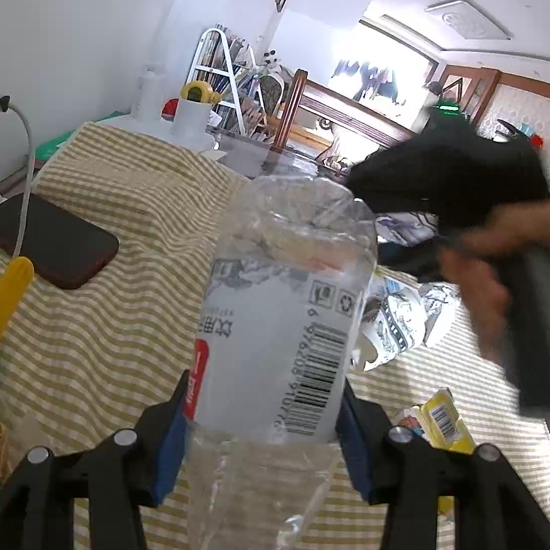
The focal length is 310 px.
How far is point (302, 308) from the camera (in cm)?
8.7
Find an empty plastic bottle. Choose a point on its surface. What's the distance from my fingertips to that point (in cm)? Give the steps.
Where the fingertips would meet: at (263, 379), depth ≈ 13.1 cm
Empty plastic bottle: at (282, 329), depth ≈ 8.6 cm
Forward = object depth − fingertip depth = 8.6 − 13.1 = -4.5 cm
Right of the fingertips ≈ 0.5 cm
Down from the fingertips ≈ -2.6 cm
Straight-line distance = √(forward² + right² + down²) = √((-4.5)² + 0.5² + (-2.6)²) = 5.2 cm
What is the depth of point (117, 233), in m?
0.291
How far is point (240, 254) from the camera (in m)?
0.093
